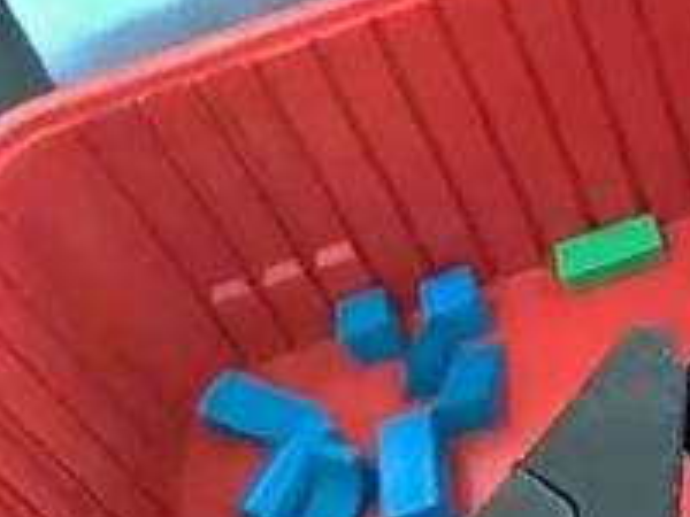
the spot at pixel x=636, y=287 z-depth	52.3 cm
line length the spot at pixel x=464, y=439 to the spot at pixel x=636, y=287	11.0 cm
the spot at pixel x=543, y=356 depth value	51.7 cm
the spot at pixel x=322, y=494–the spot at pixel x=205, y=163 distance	15.1 cm
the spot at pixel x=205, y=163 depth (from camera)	51.2 cm
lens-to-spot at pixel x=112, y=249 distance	51.4 cm
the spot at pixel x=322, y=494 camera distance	48.8 cm
